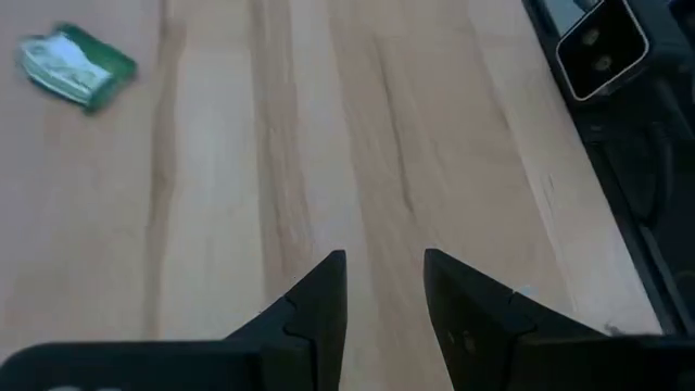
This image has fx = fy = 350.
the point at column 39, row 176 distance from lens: 15.2 cm.
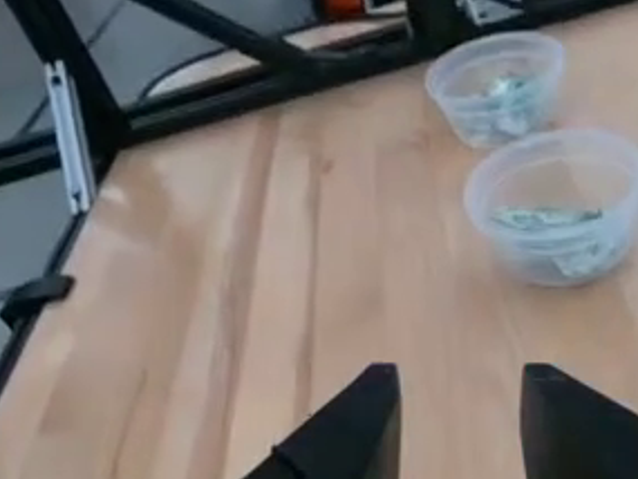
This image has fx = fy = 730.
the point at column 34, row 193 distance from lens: 313.9 cm.
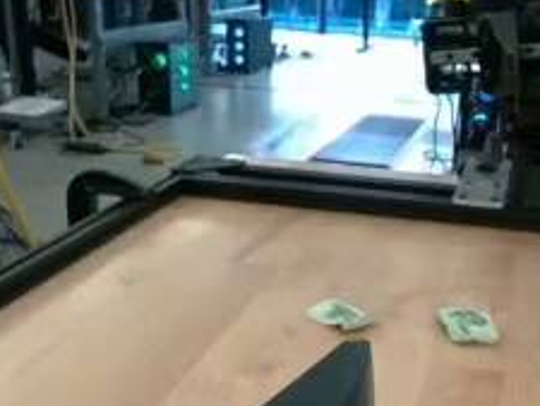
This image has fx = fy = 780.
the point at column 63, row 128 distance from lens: 458.8 cm.
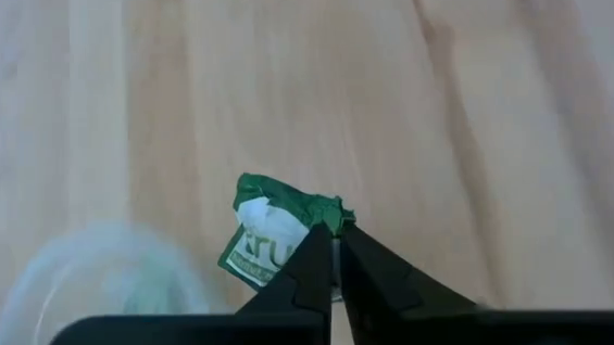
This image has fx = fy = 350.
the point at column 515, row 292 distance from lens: 14.9 cm.
